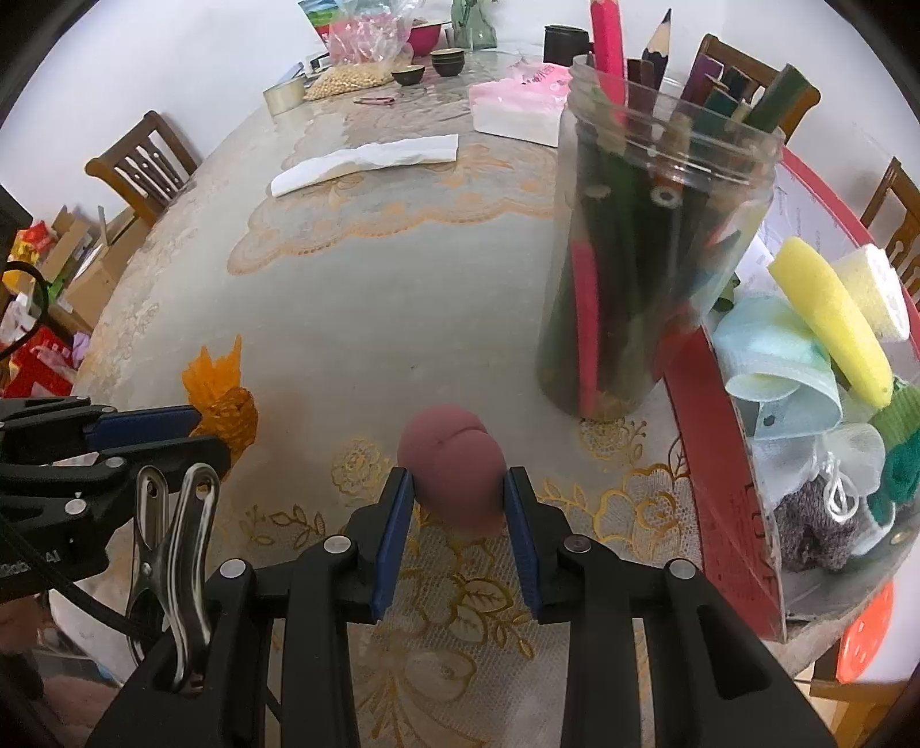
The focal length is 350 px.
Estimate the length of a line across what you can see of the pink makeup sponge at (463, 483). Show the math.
Real size ≈ 5.4 cm
Edge pixels: (425, 410), (490, 535)
Apparent size = √((490 - 425)² + (535 - 410)²) = 141 px
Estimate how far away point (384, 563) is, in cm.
7.4
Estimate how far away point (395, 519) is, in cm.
9.0
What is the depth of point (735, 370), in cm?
9.3
